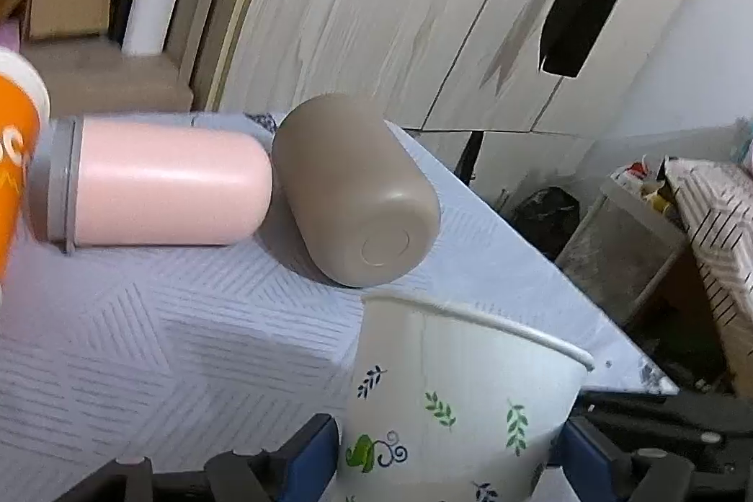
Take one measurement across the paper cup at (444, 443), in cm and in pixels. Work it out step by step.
Real span ≈ 5.3 cm
Edge pixels: (344, 427), (546, 460)
Span in the image = √((546 - 344)² + (460 - 427)²) = 205 px
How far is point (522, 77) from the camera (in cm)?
96.5
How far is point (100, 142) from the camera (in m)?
0.195
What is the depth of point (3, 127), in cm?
16.5
